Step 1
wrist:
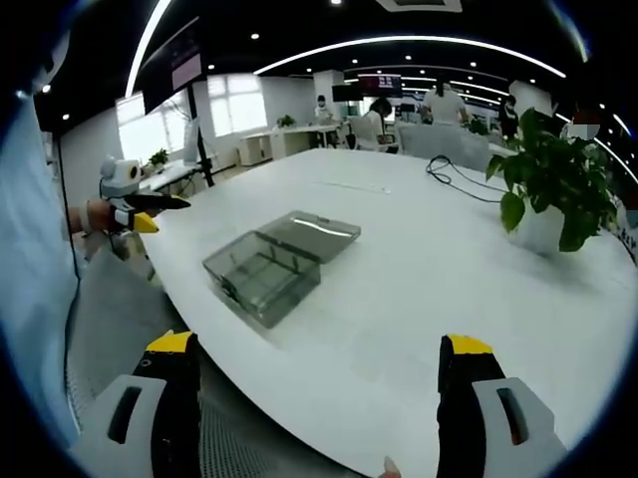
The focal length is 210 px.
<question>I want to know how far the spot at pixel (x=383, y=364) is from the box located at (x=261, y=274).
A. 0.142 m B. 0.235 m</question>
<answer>B.</answer>
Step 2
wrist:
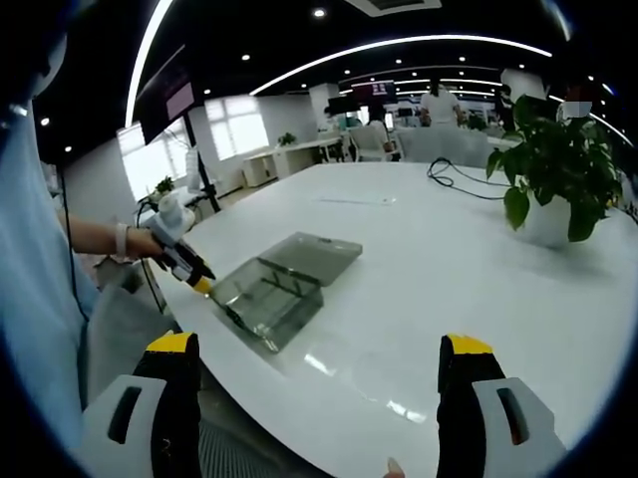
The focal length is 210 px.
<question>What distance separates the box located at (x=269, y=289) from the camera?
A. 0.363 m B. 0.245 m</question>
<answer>A.</answer>
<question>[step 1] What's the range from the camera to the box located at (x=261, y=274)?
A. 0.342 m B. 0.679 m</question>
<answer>A.</answer>
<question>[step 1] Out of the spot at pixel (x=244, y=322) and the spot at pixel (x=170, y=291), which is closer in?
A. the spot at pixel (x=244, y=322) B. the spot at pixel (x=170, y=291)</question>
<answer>A.</answer>
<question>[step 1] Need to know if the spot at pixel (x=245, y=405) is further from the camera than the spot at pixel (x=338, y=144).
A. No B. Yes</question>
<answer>A.</answer>
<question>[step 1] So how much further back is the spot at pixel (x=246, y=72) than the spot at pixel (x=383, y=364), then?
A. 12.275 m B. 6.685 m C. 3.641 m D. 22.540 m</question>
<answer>C.</answer>
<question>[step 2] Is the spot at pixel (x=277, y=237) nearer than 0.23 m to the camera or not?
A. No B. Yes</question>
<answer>A.</answer>
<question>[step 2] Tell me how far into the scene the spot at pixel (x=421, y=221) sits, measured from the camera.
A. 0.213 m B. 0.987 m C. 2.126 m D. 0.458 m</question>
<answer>D.</answer>
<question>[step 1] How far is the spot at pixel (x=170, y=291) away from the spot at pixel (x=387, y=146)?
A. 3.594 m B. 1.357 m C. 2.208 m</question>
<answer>C.</answer>
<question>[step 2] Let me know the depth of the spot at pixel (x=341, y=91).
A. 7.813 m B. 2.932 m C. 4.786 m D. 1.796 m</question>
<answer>C.</answer>
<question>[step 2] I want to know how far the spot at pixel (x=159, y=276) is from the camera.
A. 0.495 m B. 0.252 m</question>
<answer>A.</answer>
